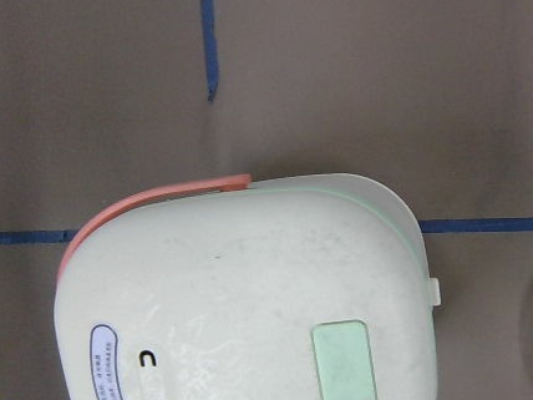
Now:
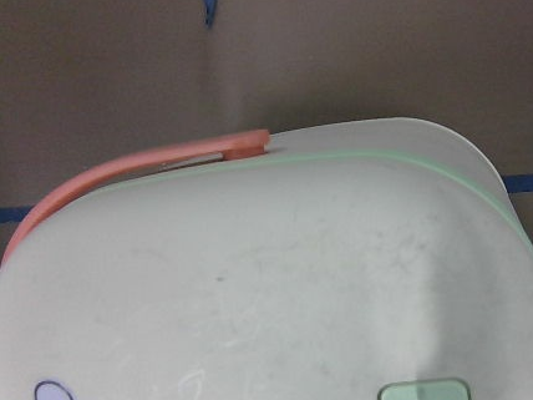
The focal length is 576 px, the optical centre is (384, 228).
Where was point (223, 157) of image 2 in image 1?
[220, 190]
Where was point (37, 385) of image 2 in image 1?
[94, 328]
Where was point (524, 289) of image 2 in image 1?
[400, 269]
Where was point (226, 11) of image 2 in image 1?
[224, 95]
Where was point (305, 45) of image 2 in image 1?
[281, 121]
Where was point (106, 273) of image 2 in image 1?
[147, 253]
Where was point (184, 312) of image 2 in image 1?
[195, 277]
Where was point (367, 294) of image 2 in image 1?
[306, 267]
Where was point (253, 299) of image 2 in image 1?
[238, 270]
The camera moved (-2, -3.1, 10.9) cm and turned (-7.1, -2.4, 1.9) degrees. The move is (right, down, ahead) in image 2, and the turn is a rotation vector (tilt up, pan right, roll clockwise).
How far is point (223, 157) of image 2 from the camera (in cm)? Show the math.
Match in image 1: (220, 190)
Lens distortion: small
With the camera's turn undone = (220, 190) rotated by (7.1, 2.4, -1.9) degrees = (241, 123)
Shift in y = 123 - 157 = -34 px
Pixels from centre = 123 - 228 = -105 px
Depth = (focal length * move down - pixels from centre * move ahead) / shift = (576 * (-3.1) - (-105) * 10.9) / (-34) = (-1785.6 - (-1144.5)) / (-34) = -641.1 / (-34) = 18.9 cm
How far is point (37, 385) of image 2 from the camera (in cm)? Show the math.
Match in image 1: (94, 328)
Lens distortion: small
With the camera's turn undone = (94, 328) rotated by (7.1, 2.4, -1.9) degrees = (130, 263)
Shift in y = 263 - 385 = -122 px
Pixels from centre = 263 - 228 = 35 px
Depth = (focal length * move down - pixels from centre * move ahead) / shift = (576 * (-3.1) - 35 * 10.9) / (-122) = (-1785.6 - 381.5) / (-122) = -2167.1 / (-122) = 17.8 cm
